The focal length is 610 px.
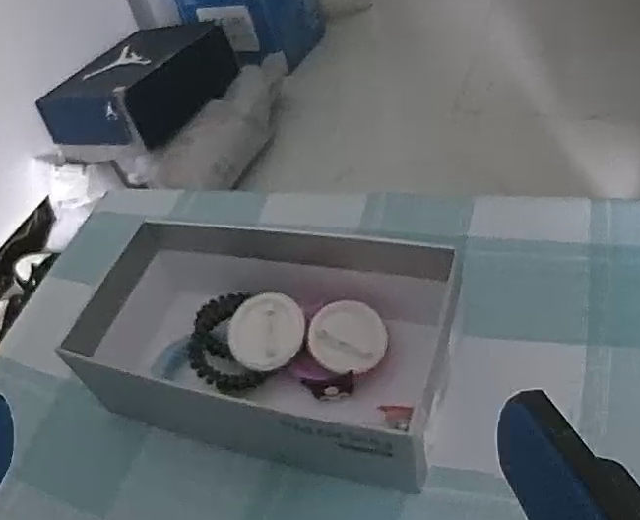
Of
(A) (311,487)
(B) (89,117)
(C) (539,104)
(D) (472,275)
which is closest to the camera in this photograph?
(A) (311,487)

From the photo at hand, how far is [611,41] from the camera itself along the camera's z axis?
1260 millimetres

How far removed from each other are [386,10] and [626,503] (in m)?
1.69

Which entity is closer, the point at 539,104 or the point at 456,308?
the point at 456,308

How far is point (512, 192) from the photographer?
3.255 ft

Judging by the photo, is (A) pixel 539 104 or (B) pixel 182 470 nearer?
(B) pixel 182 470

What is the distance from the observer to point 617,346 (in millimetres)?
284

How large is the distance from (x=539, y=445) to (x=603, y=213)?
293mm

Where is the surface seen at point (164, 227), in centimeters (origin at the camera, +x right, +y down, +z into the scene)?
(-8.7, -1.8, 33.5)

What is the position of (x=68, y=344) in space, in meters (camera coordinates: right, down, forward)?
(-0.127, 0.044, 0.289)

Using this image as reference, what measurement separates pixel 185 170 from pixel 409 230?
0.77m

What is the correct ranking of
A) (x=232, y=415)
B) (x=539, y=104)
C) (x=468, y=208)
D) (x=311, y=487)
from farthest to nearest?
(x=539, y=104) → (x=468, y=208) → (x=311, y=487) → (x=232, y=415)

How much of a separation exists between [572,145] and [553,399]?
889 mm

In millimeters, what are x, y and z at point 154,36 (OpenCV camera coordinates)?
(-352, -480, 1212)

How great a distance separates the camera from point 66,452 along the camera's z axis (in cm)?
31.1

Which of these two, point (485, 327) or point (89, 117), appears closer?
point (485, 327)

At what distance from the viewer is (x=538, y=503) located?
9.3 cm

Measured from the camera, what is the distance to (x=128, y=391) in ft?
0.93

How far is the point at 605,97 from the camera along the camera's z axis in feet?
3.67

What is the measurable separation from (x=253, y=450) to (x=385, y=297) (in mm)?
103

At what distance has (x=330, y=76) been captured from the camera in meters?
1.39

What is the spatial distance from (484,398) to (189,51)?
99.8cm

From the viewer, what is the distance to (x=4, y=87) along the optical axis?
102.4cm
